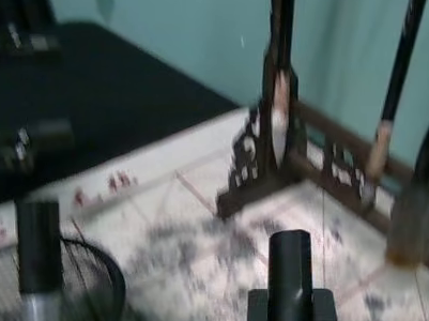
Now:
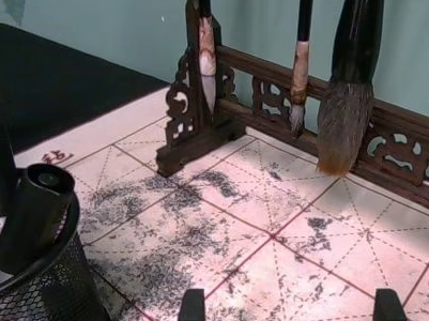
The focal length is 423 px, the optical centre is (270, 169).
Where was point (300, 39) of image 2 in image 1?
[384, 117]
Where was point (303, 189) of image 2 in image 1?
[364, 259]
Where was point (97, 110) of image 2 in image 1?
[166, 131]
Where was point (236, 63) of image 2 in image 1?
[310, 120]
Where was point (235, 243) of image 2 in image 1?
hidden
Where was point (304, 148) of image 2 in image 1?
[372, 222]
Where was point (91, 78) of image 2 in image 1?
[165, 92]
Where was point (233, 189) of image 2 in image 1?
hidden
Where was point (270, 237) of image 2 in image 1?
hidden
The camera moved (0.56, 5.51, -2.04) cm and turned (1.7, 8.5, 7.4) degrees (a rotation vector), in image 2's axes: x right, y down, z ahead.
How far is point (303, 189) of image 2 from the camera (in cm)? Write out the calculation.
Match in image 1: (364, 259)
Lens distortion: small
Without the rotation = (364, 259) rotated by (-1.7, -8.5, -7.4) degrees = (312, 261)
Parallax in y = 261 - 189 = 72 px
Pixels from centre = 261 - 169 = 92 px
Depth = (focal length * move down - pixels from centre * move ahead) / parallax = (423 * 5.51 - 92 * (-2.04)) / 72 = (2330.73 - (-187.68)) / 72 = 2518.41 / 72 = 35.0 cm
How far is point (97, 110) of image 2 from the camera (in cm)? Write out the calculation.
Match in image 1: (166, 131)
Lens distortion: small
Without the rotation = (166, 131) rotated by (-1.7, -8.5, -7.4) degrees = (93, 161)
Parallax in y = 161 - 110 = 51 px
Pixels from centre = 161 - 169 = -8 px
Depth = (focal length * move down - pixels from centre * move ahead) / parallax = (423 * 5.51 - (-8) * (-2.04)) / 51 = (2330.73 - 16.32) / 51 = 2314.41 / 51 = 45.4 cm
